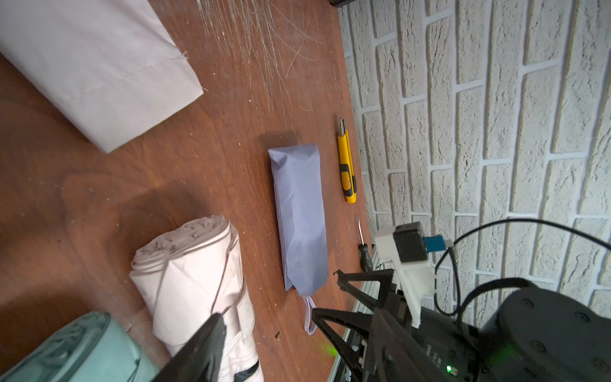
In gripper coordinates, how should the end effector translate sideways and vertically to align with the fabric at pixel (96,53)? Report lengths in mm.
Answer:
Left: 102 mm and up: 100 mm
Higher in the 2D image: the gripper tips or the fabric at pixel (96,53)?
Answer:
The fabric at pixel (96,53)
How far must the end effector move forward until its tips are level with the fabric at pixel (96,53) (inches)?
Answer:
2.5 in
